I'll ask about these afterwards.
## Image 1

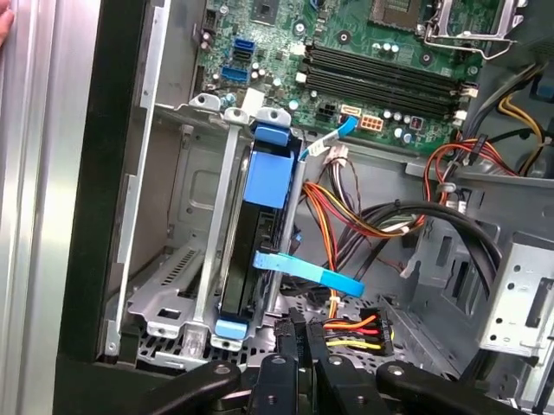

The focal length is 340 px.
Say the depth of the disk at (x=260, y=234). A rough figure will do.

roughly 18 cm

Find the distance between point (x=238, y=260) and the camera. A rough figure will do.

roughly 19 cm

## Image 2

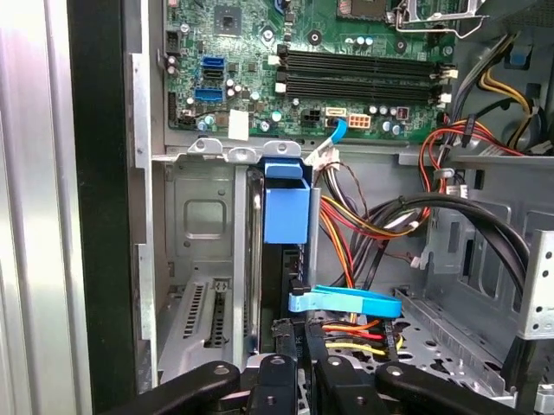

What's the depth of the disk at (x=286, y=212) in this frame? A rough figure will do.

roughly 16 cm

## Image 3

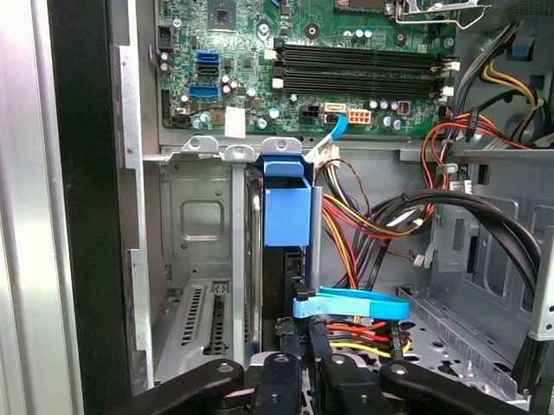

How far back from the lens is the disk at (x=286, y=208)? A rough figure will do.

roughly 15 cm

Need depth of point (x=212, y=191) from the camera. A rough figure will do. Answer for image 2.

roughly 31 cm

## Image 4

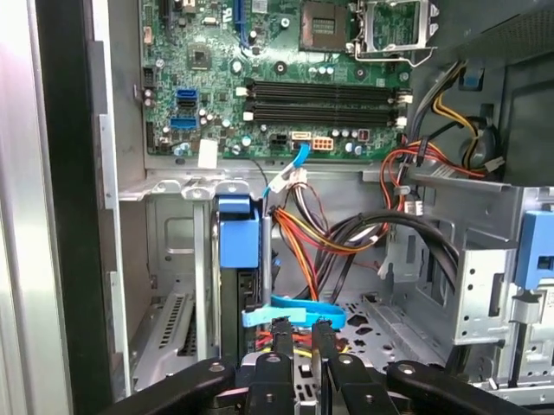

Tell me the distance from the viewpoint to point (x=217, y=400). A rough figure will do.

roughly 10 cm

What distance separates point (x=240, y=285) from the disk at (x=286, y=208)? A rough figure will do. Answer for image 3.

roughly 4 cm

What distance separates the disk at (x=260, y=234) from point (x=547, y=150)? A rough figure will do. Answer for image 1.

roughly 31 cm

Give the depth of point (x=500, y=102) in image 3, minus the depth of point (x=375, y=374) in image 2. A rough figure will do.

21 cm

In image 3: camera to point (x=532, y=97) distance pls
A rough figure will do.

roughly 25 cm

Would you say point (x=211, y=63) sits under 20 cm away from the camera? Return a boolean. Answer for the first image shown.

false

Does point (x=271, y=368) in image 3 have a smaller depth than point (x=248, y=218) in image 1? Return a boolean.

true

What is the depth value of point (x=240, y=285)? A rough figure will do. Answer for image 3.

roughly 16 cm

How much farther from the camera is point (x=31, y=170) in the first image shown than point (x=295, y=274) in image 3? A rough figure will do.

16 cm

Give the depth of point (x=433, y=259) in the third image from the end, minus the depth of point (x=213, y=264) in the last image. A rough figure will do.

9 cm

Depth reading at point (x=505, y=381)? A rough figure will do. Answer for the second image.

roughly 20 cm

